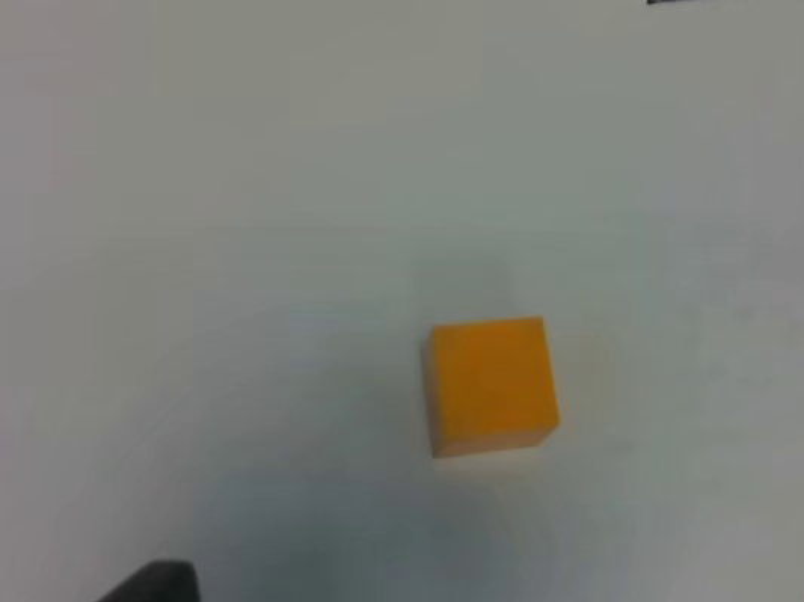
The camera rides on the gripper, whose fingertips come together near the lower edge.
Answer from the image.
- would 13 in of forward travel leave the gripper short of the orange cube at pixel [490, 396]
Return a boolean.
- False
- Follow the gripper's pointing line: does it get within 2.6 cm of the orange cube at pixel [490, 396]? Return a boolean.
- False
